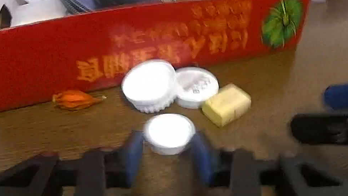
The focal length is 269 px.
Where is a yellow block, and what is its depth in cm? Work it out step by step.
Location: (226, 105)
Edges: (217, 93), (237, 118)
Size in the image = √((237 - 217)² + (118 - 93)²) = 32 px
True size ≈ 2.4 cm
Depth = focal length × true size / size in the image = 269 × 2.4 / 32 = 20.2 cm
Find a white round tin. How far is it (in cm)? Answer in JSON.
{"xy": [196, 85], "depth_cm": 20.8}
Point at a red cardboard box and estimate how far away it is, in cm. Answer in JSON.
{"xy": [156, 43], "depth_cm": 20.7}
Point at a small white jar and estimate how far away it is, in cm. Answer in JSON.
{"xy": [169, 132], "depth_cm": 16.8}
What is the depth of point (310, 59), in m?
0.26
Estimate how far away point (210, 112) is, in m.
0.19
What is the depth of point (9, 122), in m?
0.18
